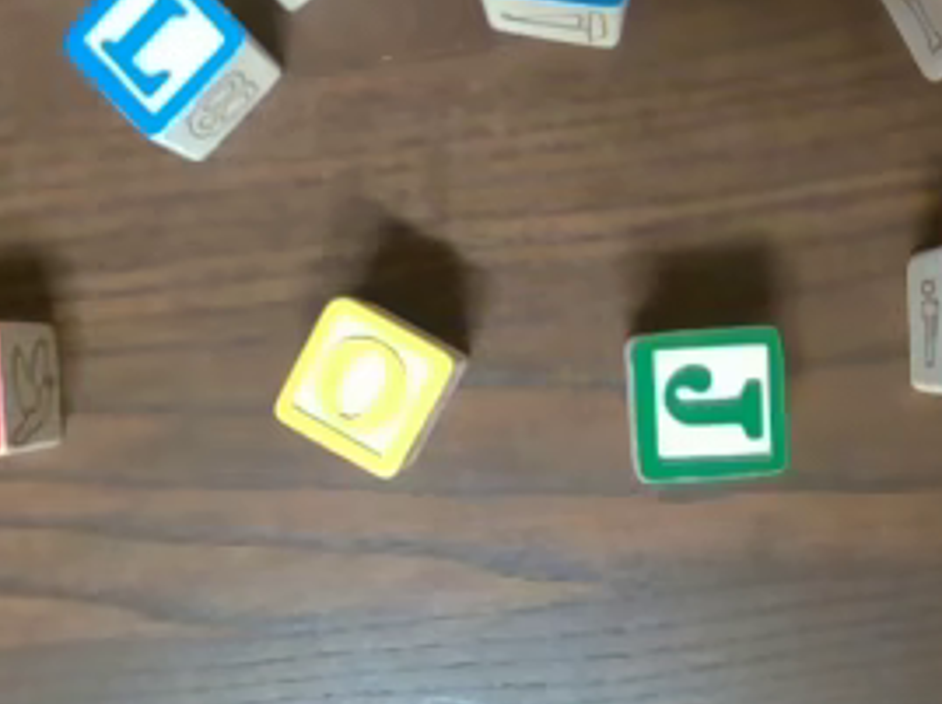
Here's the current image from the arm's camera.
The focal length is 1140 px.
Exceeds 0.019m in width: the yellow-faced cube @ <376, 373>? yes
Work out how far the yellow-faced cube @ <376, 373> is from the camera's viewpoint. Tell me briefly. That's 0.238m.
